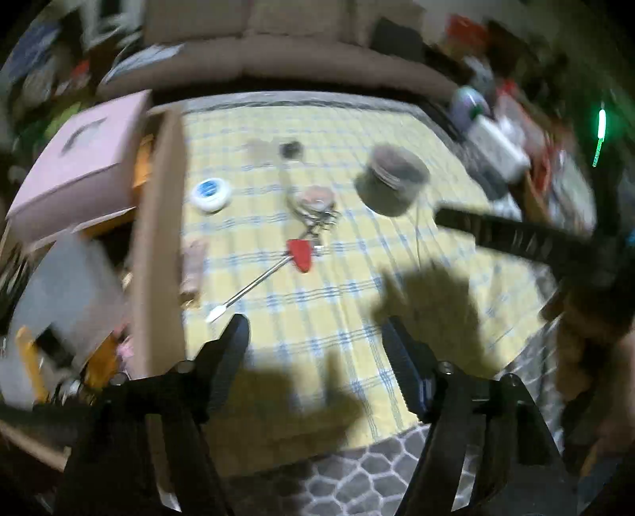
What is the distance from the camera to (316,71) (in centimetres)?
79.2

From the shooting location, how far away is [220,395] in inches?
2.83

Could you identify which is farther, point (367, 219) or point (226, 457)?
point (367, 219)

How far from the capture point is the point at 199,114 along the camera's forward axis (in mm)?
367

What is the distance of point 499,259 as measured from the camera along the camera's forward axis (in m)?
0.314

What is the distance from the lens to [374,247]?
281 millimetres

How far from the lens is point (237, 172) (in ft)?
0.989

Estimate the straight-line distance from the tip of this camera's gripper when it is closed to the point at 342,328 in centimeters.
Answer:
10.3

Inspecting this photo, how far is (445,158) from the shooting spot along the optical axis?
0.436 metres

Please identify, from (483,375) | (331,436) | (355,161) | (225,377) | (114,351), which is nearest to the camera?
(225,377)

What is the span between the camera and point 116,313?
0.121 metres

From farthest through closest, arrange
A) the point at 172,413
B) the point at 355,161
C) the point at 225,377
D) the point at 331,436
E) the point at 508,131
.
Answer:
the point at 508,131
the point at 355,161
the point at 331,436
the point at 225,377
the point at 172,413

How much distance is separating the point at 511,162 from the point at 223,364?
66.2 cm

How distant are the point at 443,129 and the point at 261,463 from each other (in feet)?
2.481

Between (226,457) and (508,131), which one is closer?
(226,457)

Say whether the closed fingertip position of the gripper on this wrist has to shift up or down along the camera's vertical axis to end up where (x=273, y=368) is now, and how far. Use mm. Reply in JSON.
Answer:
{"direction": "down", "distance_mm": 63}

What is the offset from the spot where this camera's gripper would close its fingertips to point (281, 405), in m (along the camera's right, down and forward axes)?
(-0.028, 0.091, 0.047)

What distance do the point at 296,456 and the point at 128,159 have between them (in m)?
0.272

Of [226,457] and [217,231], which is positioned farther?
[217,231]

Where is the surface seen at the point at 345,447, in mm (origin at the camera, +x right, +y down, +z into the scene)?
(26, 166, 164)

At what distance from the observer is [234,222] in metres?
0.261

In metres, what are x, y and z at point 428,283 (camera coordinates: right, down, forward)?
(0.135, 0.032, 0.269)

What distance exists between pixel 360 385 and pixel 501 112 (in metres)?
0.760

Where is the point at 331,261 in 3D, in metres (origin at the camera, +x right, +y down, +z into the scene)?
(0.017, 0.006, 0.260)

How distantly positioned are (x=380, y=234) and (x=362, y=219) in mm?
29

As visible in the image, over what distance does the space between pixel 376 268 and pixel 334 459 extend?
0.202 m

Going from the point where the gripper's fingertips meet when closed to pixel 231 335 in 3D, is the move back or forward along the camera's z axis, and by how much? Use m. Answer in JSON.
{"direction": "back", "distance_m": 0.035}
